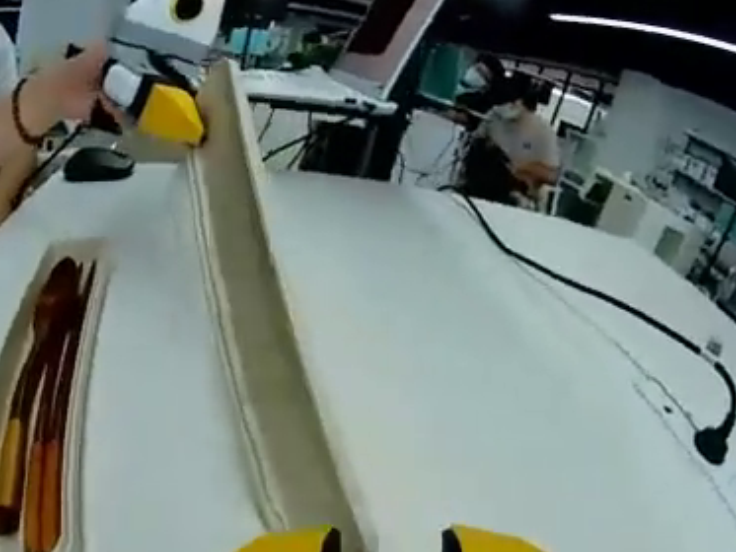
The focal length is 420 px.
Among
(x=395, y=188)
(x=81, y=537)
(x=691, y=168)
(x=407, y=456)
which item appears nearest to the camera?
(x=81, y=537)

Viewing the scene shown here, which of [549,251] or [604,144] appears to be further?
[604,144]

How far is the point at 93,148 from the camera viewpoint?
43.6 centimetres

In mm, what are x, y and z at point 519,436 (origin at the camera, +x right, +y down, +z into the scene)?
(90, 94, 222)

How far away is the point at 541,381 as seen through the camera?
10.92 inches

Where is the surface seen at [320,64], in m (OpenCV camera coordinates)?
(-0.357, -1.557, 2.744)

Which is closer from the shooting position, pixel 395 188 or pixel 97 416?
pixel 97 416

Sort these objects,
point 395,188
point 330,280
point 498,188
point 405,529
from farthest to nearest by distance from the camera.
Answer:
point 498,188 > point 395,188 > point 330,280 > point 405,529

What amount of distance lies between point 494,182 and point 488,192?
2.66 inches

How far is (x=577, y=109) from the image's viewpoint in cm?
497.7

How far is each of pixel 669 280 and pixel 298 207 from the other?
71.2 cm

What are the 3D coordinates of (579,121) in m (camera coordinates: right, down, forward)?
(2.835, -2.258, 4.967)

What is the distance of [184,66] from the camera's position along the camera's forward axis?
0.924 feet

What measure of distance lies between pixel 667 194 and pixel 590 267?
195.15 inches

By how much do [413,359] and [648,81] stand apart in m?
5.941

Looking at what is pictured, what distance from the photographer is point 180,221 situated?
368mm

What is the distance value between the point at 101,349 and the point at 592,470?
0.997 feet

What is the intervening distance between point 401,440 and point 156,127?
0.239 meters

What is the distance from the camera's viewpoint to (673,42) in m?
3.396

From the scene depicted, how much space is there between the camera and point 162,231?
34.3 cm

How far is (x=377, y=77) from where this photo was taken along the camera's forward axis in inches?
22.21

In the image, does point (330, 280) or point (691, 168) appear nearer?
point (330, 280)

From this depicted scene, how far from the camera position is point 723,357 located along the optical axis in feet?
1.405
